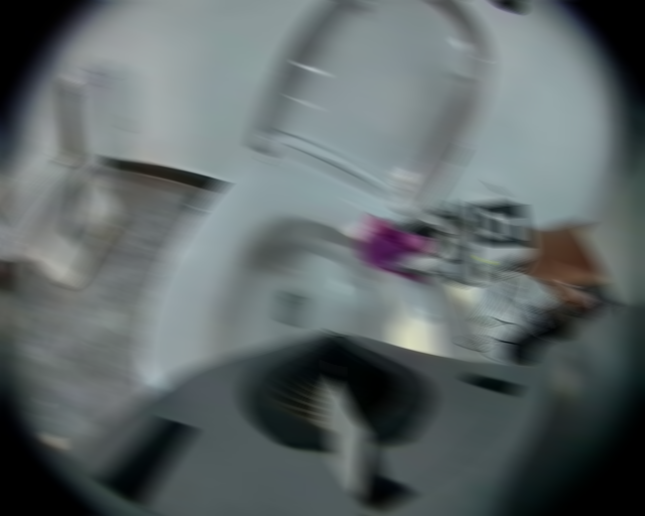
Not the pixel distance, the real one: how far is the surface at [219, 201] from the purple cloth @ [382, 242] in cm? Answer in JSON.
{"answer_cm": 21.9}
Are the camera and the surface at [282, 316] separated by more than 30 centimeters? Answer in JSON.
{"answer": true}
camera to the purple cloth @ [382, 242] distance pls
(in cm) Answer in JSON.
{"answer_cm": 19.6}
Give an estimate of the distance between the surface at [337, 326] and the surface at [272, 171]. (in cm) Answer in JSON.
{"answer_cm": 37.1}
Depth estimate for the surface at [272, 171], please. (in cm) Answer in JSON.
{"answer_cm": 23.8}
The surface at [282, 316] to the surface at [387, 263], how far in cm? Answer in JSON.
{"answer_cm": 34.9}
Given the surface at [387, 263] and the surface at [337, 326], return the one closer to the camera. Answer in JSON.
{"answer": "surface at [387, 263]"}
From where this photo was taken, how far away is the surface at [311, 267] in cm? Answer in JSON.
{"answer_cm": 39.6}
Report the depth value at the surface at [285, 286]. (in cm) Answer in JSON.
{"answer_cm": 41.5}
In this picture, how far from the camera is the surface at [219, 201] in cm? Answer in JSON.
{"answer_cm": 16.4}
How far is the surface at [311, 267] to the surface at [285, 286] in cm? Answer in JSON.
{"answer_cm": 9.6}
